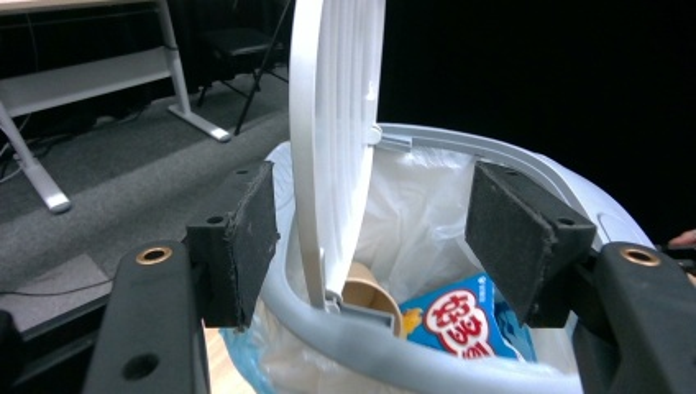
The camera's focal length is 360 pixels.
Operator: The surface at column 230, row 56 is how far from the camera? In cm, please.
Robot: 181.2 centimeters
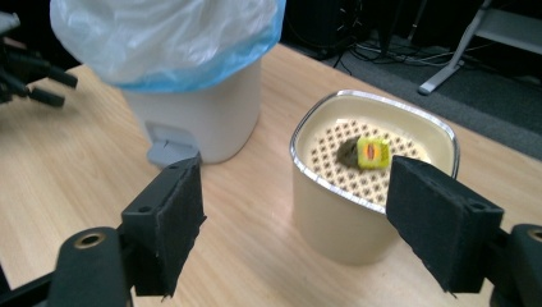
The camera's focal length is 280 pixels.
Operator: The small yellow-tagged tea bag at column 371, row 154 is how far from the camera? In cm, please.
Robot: 26.8 centimeters
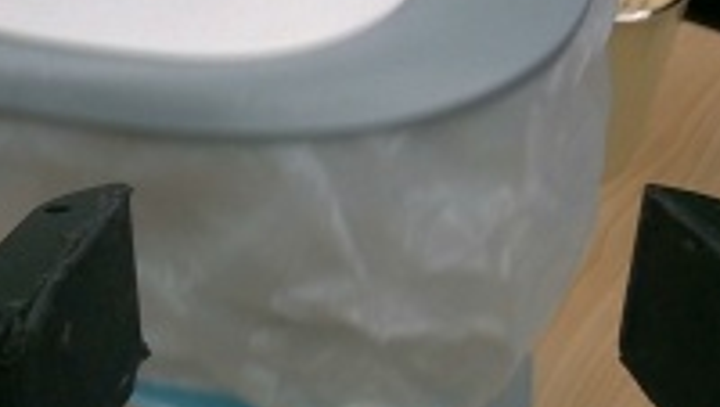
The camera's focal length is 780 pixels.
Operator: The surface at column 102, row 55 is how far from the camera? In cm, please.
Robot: 16.0 centimeters
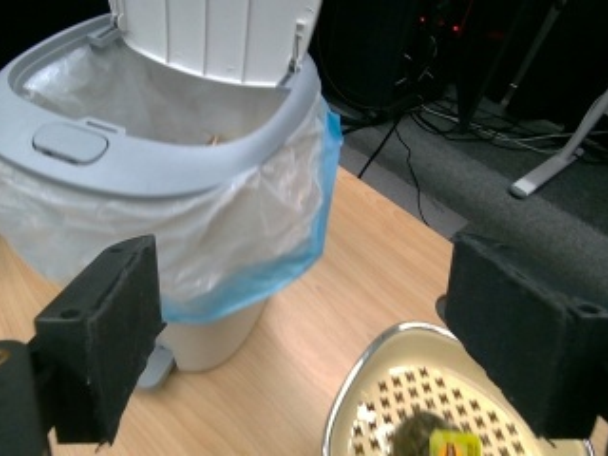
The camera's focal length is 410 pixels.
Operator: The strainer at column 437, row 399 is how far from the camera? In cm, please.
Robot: 29.2 centimeters
